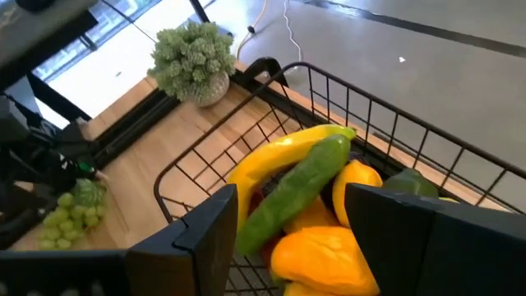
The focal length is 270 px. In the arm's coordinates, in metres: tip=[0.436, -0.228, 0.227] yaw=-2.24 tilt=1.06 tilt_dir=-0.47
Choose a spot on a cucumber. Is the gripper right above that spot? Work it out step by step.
Cucumber: at (302, 183)
Spot straight below the gripper: (339, 271)
Offset right in the picture ≈ -0.022 m
Offset up in the picture ≈ 0.077 m
Picture right, in the arm's axes = (cos(yaw), sin(yaw)) = (cos(-2.24), sin(-2.24)) = (-0.620, -0.784)
Picture up, in the arm's axes = (-sin(yaw), cos(yaw)) = (0.784, -0.620)
Move = offset right · picture right + offset up · picture up = -0.022 · (-0.620, -0.784) + 0.077 · (0.784, -0.620) = (0.074, -0.030) m
New position = tip + move = (0.436, -0.228) + (0.074, -0.030) = (0.510, -0.258) m
Distance to move = √(0.074² + (-0.030)²) = 0.080 m
Lined up (within 0.02 m)? 0.080 ≥ 0.02, so no
